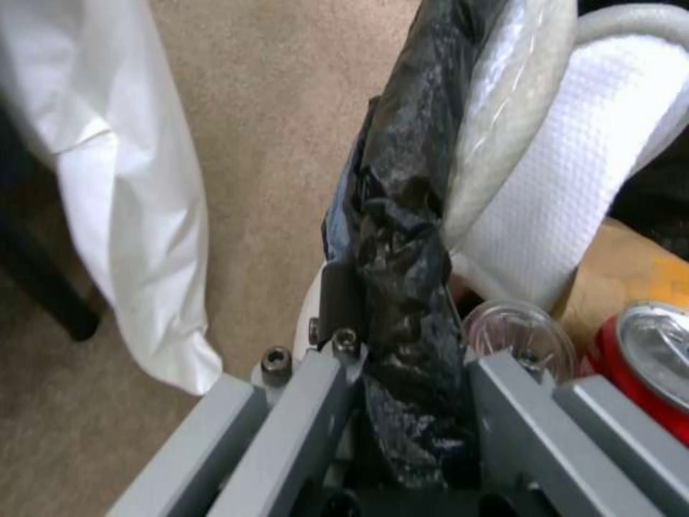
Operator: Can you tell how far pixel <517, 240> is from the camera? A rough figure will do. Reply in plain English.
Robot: The camera sees pixel <517, 240> at a depth of 18 centimetres.
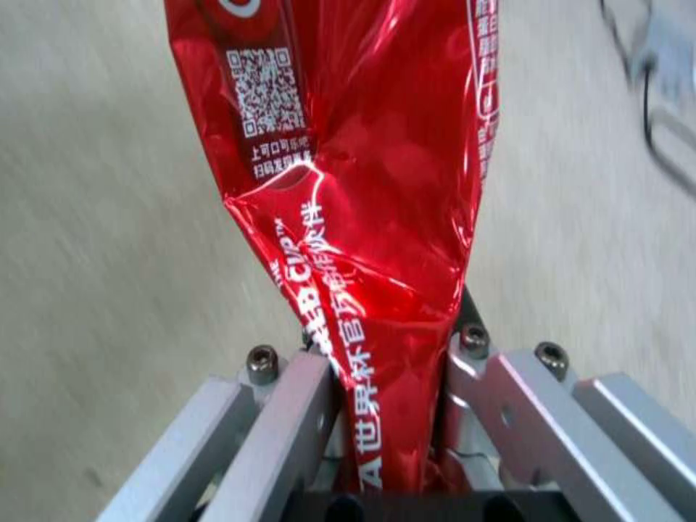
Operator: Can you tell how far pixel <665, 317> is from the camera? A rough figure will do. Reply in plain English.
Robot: The camera sees pixel <665, 317> at a depth of 55 centimetres.
